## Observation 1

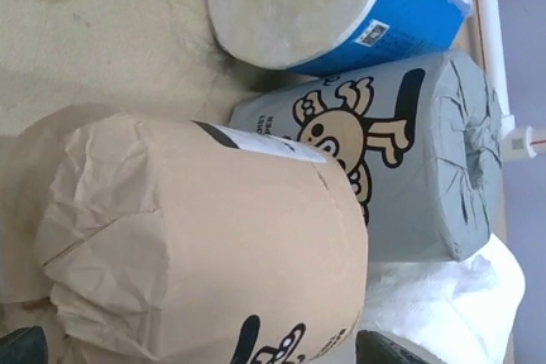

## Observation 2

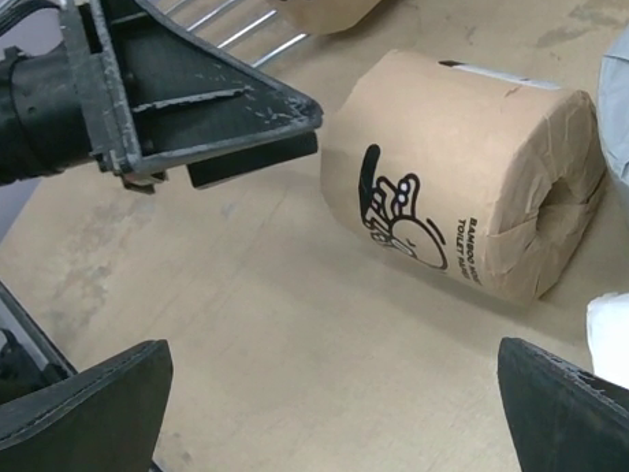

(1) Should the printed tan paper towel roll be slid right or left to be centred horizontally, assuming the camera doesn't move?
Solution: Left.
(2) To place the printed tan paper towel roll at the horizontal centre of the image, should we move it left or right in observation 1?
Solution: Right.
